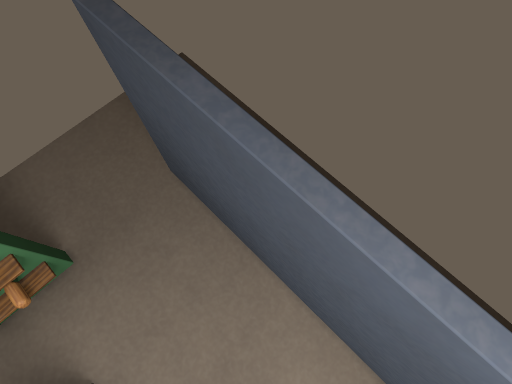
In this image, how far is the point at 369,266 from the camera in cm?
96.3

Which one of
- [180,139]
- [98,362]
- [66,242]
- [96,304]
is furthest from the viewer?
[66,242]

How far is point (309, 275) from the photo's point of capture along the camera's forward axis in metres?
1.695

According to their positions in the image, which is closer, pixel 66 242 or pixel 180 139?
pixel 180 139

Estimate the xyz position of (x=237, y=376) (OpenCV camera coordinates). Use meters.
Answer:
(-0.150, 1.494, 2.386)

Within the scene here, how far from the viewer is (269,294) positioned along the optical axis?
2.621 metres

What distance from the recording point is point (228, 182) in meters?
1.574

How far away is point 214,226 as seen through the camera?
2.838 meters

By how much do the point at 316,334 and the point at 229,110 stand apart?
7.079 ft

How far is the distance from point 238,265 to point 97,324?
1287 mm

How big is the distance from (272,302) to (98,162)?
2246 mm

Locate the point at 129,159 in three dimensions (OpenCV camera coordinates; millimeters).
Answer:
(-1325, -340, 3085)

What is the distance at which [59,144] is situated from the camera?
10.285 feet

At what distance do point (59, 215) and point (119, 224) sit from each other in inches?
23.50

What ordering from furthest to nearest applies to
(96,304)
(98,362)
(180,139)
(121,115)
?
(121,115) > (96,304) > (98,362) > (180,139)

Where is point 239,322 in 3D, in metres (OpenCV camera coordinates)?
(-0.142, 1.122, 2.533)

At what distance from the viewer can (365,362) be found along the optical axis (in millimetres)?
2392

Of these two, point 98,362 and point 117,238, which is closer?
point 98,362

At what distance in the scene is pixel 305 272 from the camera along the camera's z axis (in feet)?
5.634

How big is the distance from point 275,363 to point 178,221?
1509 mm

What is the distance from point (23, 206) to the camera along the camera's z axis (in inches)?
113.25

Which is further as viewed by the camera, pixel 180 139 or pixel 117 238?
pixel 117 238

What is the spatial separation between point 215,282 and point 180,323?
0.439 metres
